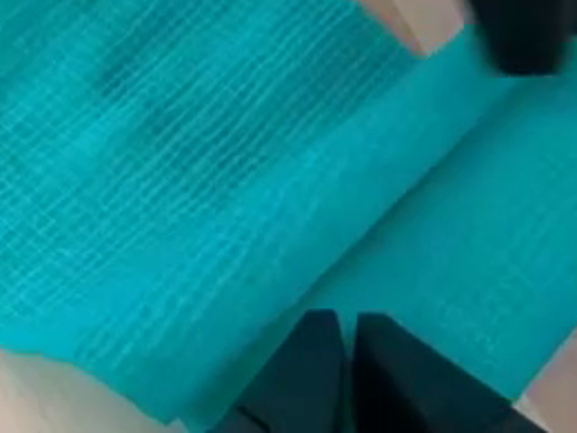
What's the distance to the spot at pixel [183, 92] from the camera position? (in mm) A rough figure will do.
139 mm

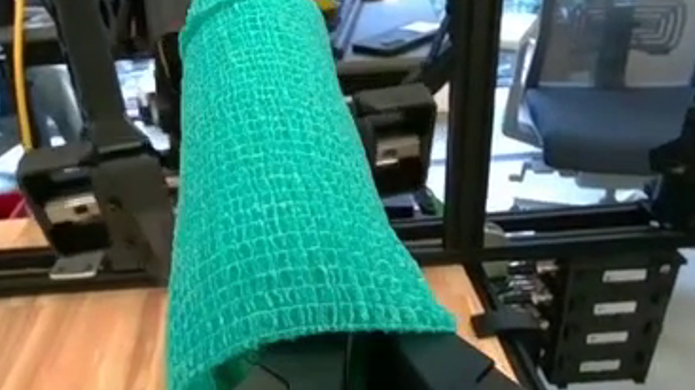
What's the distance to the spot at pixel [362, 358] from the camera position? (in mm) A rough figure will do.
92 mm

